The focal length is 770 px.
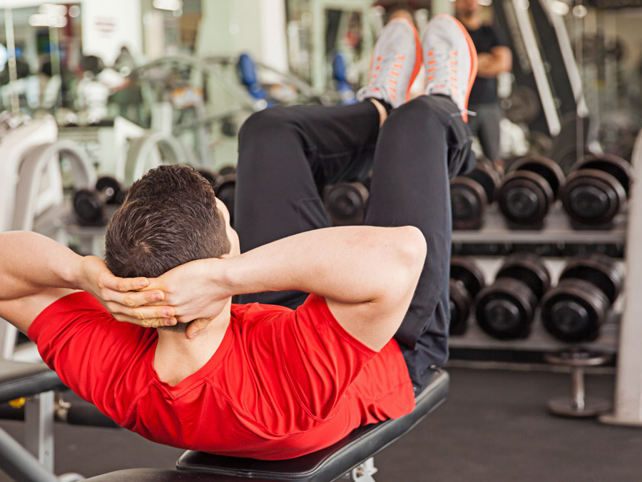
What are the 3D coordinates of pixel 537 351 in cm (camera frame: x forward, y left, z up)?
(341, -95, -49)

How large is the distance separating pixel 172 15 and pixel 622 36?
4.26m

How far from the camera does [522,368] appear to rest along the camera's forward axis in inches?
132

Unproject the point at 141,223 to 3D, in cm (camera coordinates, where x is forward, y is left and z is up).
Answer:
(92, 21, 2)

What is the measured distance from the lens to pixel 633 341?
2435 millimetres

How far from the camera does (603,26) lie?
702cm

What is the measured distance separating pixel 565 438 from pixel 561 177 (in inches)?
39.5

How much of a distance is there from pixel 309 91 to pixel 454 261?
3.26m

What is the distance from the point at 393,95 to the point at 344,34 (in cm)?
619

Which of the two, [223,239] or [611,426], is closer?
[223,239]

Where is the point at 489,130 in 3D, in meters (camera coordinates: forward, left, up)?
(4.36, -0.95, 0.62)

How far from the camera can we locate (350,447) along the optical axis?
3.82ft

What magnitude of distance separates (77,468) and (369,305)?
1677 mm

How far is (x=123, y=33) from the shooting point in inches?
256

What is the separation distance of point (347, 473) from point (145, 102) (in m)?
4.95

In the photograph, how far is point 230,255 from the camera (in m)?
0.98

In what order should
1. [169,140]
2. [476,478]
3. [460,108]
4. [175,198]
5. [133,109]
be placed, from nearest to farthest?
[175,198] < [460,108] < [476,478] < [169,140] < [133,109]

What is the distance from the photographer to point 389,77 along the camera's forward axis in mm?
1770

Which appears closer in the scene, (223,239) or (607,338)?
(223,239)

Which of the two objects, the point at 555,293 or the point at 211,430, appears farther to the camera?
the point at 555,293

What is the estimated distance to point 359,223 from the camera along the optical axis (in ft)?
9.85

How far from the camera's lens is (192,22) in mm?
7237

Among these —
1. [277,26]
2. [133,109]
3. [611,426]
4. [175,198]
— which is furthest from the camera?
[277,26]
